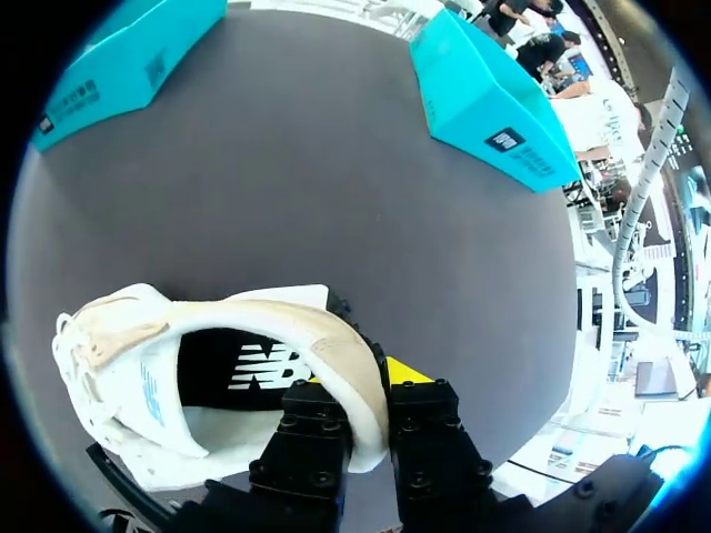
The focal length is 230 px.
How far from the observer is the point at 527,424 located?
380 millimetres

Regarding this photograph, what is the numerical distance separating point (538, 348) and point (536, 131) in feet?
1.392

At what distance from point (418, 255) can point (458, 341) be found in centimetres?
12.7

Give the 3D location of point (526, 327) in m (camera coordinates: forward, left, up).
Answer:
(0.370, -0.296, -0.103)

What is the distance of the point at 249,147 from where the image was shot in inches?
7.62

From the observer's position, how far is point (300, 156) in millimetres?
217

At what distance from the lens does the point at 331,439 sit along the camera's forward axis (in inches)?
2.48

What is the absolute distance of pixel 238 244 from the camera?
0.611ft

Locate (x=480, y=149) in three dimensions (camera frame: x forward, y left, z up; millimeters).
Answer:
(318, -180, 205)

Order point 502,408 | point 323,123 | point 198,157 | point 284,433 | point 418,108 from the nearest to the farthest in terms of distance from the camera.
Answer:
1. point 284,433
2. point 198,157
3. point 323,123
4. point 418,108
5. point 502,408

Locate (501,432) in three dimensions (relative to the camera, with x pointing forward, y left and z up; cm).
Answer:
(33.1, -25.7, -31.6)

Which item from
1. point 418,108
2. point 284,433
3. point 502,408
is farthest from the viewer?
point 502,408

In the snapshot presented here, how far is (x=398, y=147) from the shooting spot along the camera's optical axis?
27.3 centimetres

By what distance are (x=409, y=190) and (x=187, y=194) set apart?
0.821ft

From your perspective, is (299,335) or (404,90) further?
(404,90)

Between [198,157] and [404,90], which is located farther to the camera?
[404,90]

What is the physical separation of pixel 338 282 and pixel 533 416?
58.5cm

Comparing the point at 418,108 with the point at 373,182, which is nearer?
the point at 373,182

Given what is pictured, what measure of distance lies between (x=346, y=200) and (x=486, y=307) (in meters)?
0.247

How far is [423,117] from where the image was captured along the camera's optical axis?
303 mm

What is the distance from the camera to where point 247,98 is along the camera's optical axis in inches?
7.50

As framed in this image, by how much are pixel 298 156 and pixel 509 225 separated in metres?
0.363

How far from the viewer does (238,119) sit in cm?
18.7
